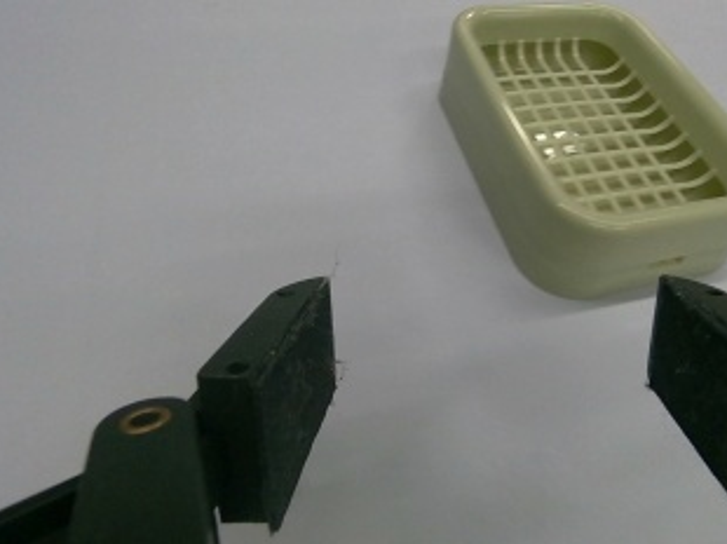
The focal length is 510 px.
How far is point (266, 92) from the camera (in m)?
0.21
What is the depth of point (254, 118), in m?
0.20
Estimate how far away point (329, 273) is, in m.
0.16
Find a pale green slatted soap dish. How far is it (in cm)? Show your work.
Position in the image: (624, 179)
Endpoints: (481, 190), (702, 88)
Span in pixels = sqrt((702 - 481)^2 + (190 - 88)^2) = 243 px
Real span: about 9.1 cm
Distance = focal length * real span / span in pixels = 510 * 9.1 / 243 = 19.1 cm
